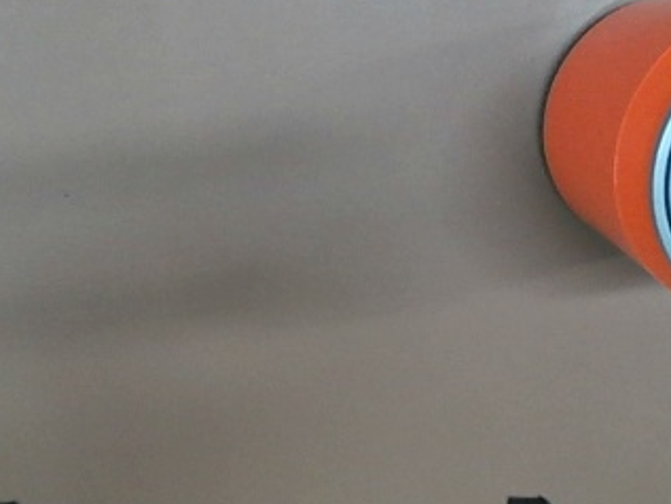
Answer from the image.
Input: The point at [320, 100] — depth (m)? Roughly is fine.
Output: 0.60 metres
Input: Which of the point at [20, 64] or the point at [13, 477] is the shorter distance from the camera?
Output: The point at [20, 64]
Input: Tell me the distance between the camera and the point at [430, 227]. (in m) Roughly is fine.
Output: 0.62 metres
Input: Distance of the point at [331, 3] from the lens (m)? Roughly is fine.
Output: 0.58 metres
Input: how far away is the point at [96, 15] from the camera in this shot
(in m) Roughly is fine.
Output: 0.58 metres
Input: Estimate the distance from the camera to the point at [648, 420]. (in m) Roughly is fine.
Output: 0.66 metres
